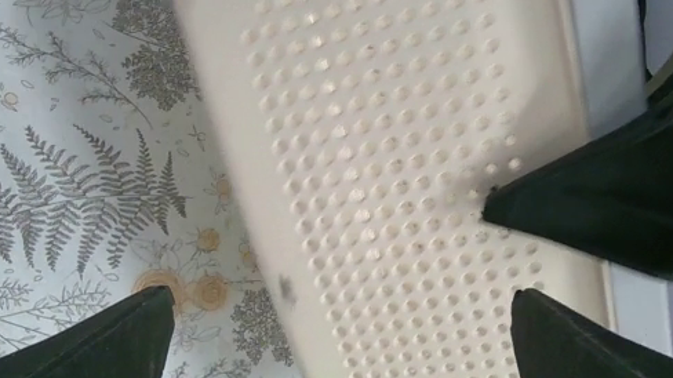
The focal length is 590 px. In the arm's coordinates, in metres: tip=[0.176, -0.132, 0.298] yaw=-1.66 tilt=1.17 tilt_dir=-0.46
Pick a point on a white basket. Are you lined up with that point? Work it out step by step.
White basket: at (371, 0)
Spot straight below the gripper: (42, 310)
Error right in the picture ≈ 0.061 m
Error up in the picture ≈ 0.128 m
Picture right, in the arm's axes = (cos(yaw), sin(yaw)) = (cos(-1.66), sin(-1.66)) = (-0.089, -0.996)
Picture up, in the arm's axes = (-sin(yaw), cos(yaw)) = (0.996, -0.089)
Move = error right * picture right + error up * picture up = 0.061 * (-0.089, -0.996) + 0.128 * (0.996, -0.089) = (0.122, -0.072) m
Goal = tip + move = (0.176, -0.132) + (0.122, -0.072) = (0.298, -0.204) m
Distance to move = sqrt(0.122^2 + (-0.072)^2) = 0.142 m
Lined up (within 0.02 m)? 0.142 >= 0.02, so no
